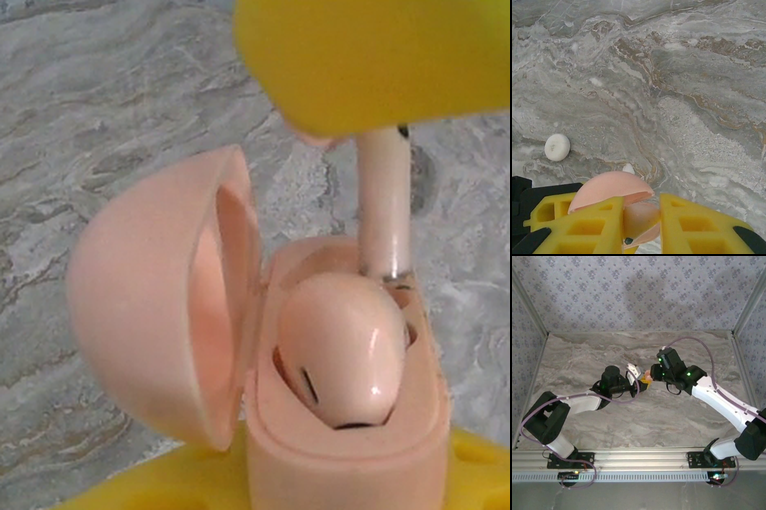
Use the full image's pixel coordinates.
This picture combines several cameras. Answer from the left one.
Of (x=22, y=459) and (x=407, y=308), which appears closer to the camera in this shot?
(x=407, y=308)

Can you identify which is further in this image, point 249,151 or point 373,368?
point 249,151

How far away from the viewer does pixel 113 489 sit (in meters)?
0.072

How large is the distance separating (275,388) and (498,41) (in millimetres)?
37

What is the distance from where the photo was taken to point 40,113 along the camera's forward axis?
0.476m

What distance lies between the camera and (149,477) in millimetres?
73

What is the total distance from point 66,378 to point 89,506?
0.814 ft

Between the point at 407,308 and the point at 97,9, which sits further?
the point at 97,9

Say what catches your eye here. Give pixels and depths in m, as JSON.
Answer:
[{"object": "open pink charging case", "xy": [347, 477], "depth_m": 0.055}]

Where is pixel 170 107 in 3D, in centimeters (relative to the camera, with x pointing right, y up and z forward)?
(-6.2, 11.1, 48.7)

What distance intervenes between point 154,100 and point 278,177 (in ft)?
0.434

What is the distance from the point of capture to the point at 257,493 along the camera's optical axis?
0.062 metres

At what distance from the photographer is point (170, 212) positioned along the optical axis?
0.212 ft

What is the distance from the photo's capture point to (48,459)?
10.90 inches

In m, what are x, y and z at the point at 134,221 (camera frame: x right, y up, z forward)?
(-0.011, 0.003, 0.064)

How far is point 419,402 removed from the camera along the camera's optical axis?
0.198 feet

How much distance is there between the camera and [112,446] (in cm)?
28.1

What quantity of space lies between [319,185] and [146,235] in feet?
1.190
